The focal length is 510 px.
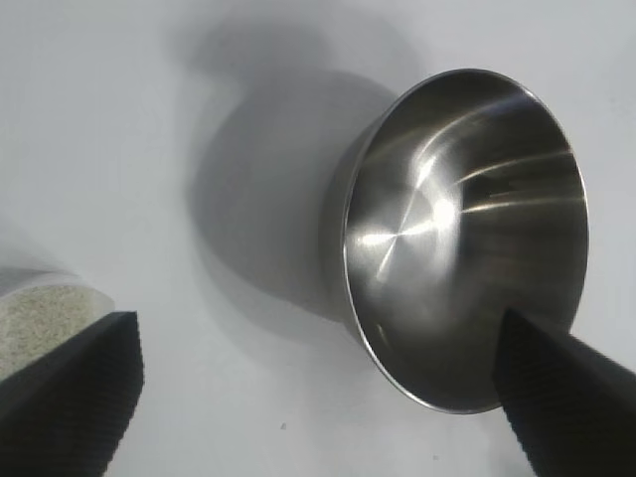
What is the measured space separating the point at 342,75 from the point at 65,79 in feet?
0.619

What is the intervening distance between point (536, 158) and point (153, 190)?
249 millimetres

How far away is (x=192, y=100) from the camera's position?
33.7cm

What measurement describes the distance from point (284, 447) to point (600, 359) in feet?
1.027

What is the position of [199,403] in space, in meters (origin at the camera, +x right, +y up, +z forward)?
(-0.082, -0.117, 0.339)

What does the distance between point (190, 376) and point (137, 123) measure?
16.5cm

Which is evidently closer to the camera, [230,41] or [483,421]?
[230,41]

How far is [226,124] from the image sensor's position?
0.347 m

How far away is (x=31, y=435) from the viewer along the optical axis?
0.262 feet

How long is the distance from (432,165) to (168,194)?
0.602ft

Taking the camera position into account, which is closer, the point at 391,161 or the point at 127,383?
the point at 127,383

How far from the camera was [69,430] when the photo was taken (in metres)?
0.092

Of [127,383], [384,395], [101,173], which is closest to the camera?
[127,383]

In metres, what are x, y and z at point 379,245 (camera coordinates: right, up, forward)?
(0.039, -0.015, 0.370)

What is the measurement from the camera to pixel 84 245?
0.999ft

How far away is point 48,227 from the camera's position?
0.969 feet

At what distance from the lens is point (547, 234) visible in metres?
0.349

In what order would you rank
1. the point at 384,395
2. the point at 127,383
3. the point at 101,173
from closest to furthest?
the point at 127,383
the point at 101,173
the point at 384,395

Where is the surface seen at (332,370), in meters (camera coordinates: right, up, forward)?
(0.006, -0.109, 0.387)

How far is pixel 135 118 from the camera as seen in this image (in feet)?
1.047

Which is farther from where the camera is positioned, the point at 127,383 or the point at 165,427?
the point at 165,427

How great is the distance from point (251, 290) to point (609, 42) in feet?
1.451

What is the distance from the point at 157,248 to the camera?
0.325m
